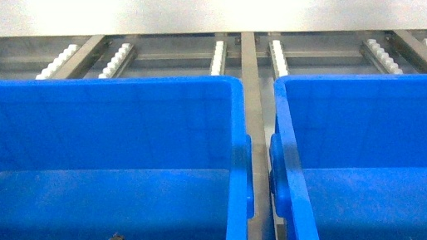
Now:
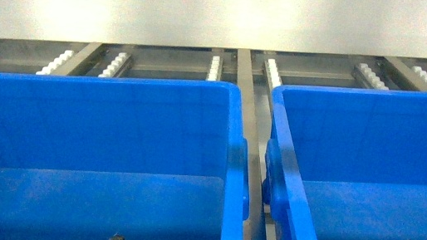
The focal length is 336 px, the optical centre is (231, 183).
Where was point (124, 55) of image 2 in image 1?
[127, 46]
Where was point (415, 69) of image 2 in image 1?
[426, 42]
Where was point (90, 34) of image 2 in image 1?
[92, 27]
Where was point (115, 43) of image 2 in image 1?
[117, 34]
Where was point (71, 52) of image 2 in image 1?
[74, 46]
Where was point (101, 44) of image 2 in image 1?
[104, 36]
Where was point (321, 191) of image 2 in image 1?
[327, 178]
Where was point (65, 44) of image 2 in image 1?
[68, 38]
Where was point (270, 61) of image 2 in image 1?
[275, 42]
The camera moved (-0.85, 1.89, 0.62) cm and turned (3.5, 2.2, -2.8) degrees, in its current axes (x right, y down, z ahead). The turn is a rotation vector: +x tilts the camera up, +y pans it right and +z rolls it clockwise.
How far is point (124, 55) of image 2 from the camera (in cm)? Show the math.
Same point in image 1: (127, 46)
Lens distortion: small
Corrected for the turn = (127, 46) rotated by (-3.5, -2.2, 2.8) degrees = (122, 63)
Parallax in y = 63 − 55 = 8 px, too small to triangulate
Depth by eye ≈ 99.0 cm
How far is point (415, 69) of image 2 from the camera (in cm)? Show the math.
Same point in image 1: (426, 42)
Lens distortion: small
Corrected for the turn = (426, 42) rotated by (-3.5, -2.2, 2.8) degrees = (411, 77)
Parallax in y = 77 − 69 = 8 px, too small to triangulate
Depth by eye ≈ 97.6 cm
